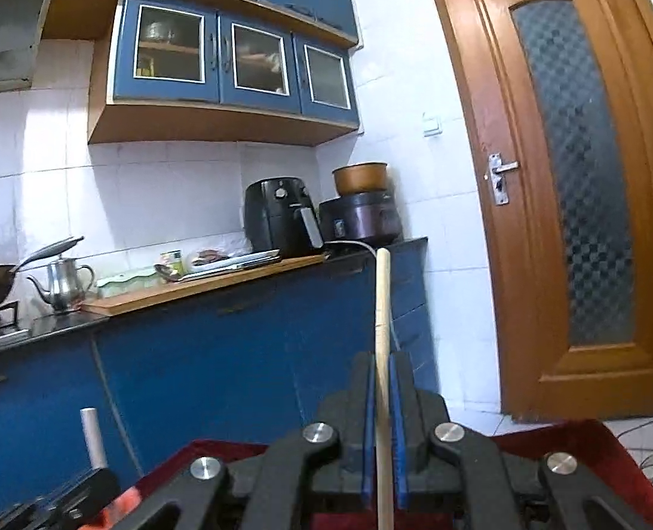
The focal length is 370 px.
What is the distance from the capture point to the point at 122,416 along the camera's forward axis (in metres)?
0.60

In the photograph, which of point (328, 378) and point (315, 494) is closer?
point (315, 494)

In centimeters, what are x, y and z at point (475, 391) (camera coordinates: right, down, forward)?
(62.0, 54.2, 140.0)

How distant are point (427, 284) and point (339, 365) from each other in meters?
0.60

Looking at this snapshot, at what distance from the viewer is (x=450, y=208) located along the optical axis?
1.36 metres

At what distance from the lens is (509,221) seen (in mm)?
1131

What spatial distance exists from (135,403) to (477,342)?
124.0 centimetres

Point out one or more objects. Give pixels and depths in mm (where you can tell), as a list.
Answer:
- wooden chopstick (383,332)
- counter (150,299): 639 mm

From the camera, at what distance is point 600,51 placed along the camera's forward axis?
822 millimetres

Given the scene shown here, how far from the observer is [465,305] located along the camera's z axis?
54.39 inches

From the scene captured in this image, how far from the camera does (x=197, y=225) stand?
4.254 feet

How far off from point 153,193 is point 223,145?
1.194ft

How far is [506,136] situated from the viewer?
1.08m

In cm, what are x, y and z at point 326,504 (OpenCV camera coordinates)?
(-0.2, 5.1, 6.6)

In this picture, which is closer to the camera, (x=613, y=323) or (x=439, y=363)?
(x=613, y=323)

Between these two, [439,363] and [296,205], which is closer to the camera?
[296,205]

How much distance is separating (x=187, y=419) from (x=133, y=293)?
1.058 ft

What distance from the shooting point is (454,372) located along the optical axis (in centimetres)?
145.4
